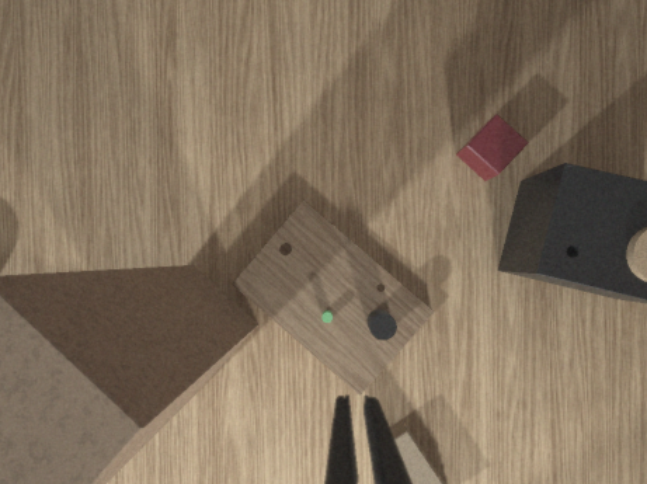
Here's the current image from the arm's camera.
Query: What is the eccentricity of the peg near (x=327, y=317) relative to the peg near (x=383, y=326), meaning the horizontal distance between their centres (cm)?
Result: 4.5
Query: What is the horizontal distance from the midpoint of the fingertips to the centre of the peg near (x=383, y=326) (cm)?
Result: 4.3
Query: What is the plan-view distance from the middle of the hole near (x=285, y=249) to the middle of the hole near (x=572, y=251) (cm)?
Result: 21.0
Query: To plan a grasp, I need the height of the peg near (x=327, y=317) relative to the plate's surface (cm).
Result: 1.7
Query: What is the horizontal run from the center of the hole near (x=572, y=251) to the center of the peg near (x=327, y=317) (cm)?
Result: 18.2
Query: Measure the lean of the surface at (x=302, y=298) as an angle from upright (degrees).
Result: 90
